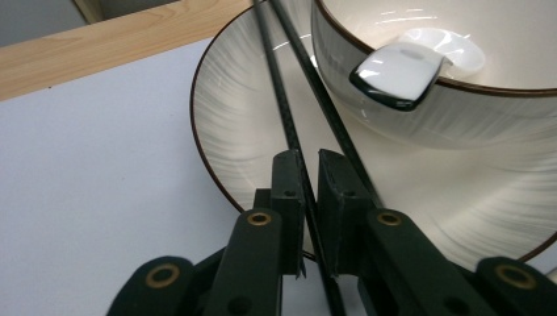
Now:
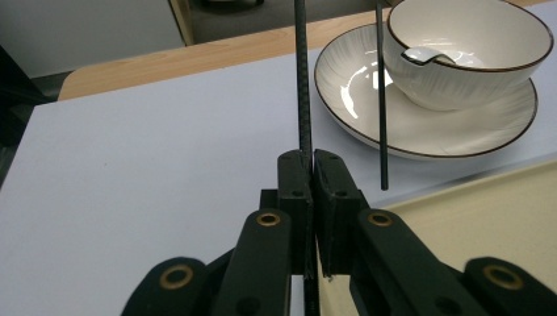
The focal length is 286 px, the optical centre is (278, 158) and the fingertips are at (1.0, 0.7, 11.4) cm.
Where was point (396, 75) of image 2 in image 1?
[342, 99]
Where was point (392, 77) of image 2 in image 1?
[335, 98]
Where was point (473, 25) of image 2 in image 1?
out of view
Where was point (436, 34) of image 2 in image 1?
[405, 5]
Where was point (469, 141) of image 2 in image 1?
[477, 201]
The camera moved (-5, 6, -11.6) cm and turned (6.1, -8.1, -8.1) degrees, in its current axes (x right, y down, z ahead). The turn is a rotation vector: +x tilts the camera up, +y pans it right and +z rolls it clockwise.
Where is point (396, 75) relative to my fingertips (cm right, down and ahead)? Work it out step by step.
Same point in image 1: (342, 99)
Lens distortion: small
Without the rotation = (342, 99) rotated by (-6.1, 8.1, 8.1) degrees = (391, 141)
Disparity in y = 141 - 75 = 66 px
Pixels from centre = 141 - 158 = -17 px
Depth = (focal length · move down - pixels from centre · move ahead) / disparity = (286 · 6 - (-17) · (-11.6)) / 66 = (1716 - 197.2) / 66 = 1518.8 / 66 = 23.0 cm
Right of the camera = (x - centre x) · depth / focal length = (396 - 278) · 23.0 / 286 = 9.5 cm
Down from the camera = (y - centre y) · depth / focal length = (75 - 158) · 23.0 / 286 = -6.7 cm
Offset = (right, down, depth) - fingertips = (9.5, -6.7, 23.0) - (1.0, 0.7, 11.4) = (8.5, -7.4, 11.6) cm
Between the fingers? no
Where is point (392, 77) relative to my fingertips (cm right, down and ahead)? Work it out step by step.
Same point in image 1: (335, 98)
Lens distortion: small
Without the rotation = (335, 98) rotated by (-6.1, 8.1, 8.1) degrees = (383, 139)
Disparity in y = 139 - 77 = 62 px
Pixels from centre = 139 - 158 = -19 px
Depth = (focal length · move down - pixels from centre · move ahead) / disparity = (286 · 6 - (-19) · (-11.6)) / 62 = (1716 - 220.4) / 62 = 1495.6 / 62 = 24.1 cm
Right of the camera = (x - centre x) · depth / focal length = (392 - 278) · 24.1 / 286 = 9.6 cm
Down from the camera = (y - centre y) · depth / focal length = (77 - 158) · 24.1 / 286 = -6.8 cm
Offset = (right, down, depth) - fingertips = (9.6, -6.8, 24.1) - (1.0, 0.7, 11.4) = (8.6, -7.5, 12.7) cm
Between the fingers? no
